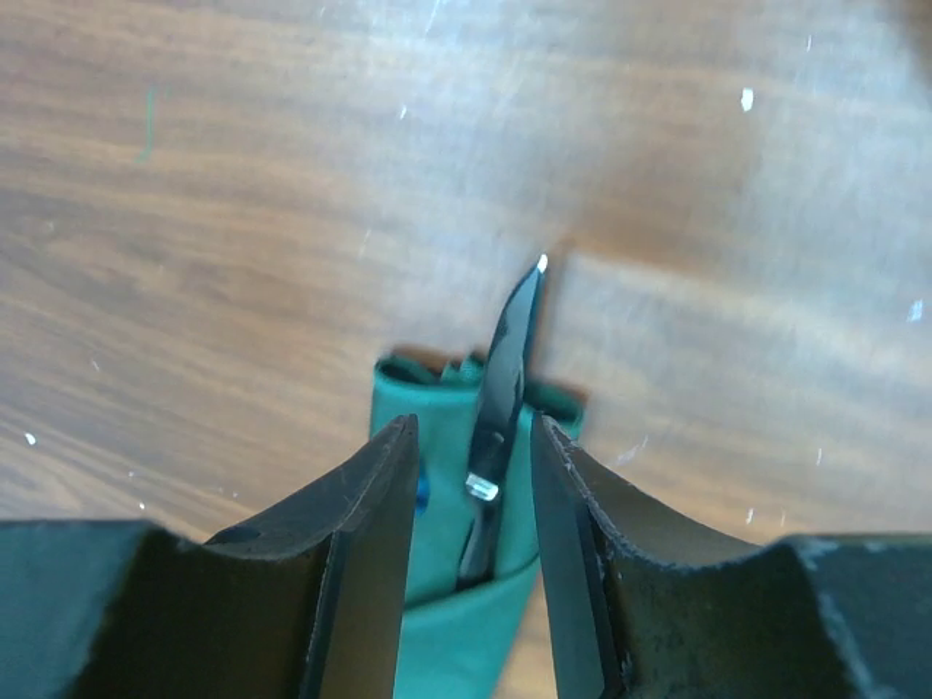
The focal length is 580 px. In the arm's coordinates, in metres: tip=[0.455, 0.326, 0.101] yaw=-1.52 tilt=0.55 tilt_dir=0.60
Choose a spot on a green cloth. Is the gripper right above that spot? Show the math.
Green cloth: at (457, 637)
Spot straight below the gripper: (536, 327)
Gap right in the picture ≈ -0.033 m
Gap up in the picture ≈ -0.173 m
Picture right, in the arm's axes = (cos(yaw), sin(yaw)) = (cos(-1.52), sin(-1.52)) = (0.051, -0.999)
Picture up, in the arm's axes = (-sin(yaw), cos(yaw)) = (0.999, 0.051)
Move = gap right × picture right + gap up × picture up = -0.033 × (0.051, -0.999) + (-0.173) × (0.999, 0.051) = (-0.175, 0.024) m
Goal = tip + move = (0.455, 0.326) + (-0.175, 0.024) = (0.280, 0.350) m
Length of the move = √((-0.175)² + 0.024²) = 0.177 m
Lined up (within 0.02 m)? 0.177 ≥ 0.02, so no
